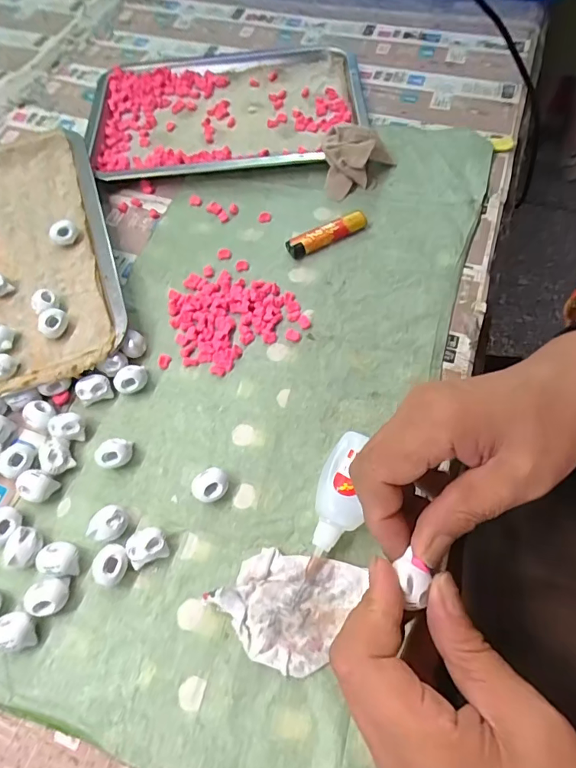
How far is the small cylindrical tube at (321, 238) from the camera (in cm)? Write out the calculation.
Opposite edges: (287, 252), (366, 216)
Real size: about 8.1 cm
Size in pixels = sqrt((366 - 287)^2 + (252 - 216)^2) = 87 px
Focal length: about 450 px
Depth = focal length * real size / size in pixels = 450 * 8.1 / 87 = 41.9 cm
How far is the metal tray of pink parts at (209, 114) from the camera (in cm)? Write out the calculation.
Opposite edges: (87, 128), (363, 101)
Real size: about 31.1 cm
Size in pixels = sqrt((363 - 87)^2 + (128 - 101)^2) = 277 px
Depth = focal length * real size / size in pixels = 450 * 31.1 / 277 = 50.5 cm
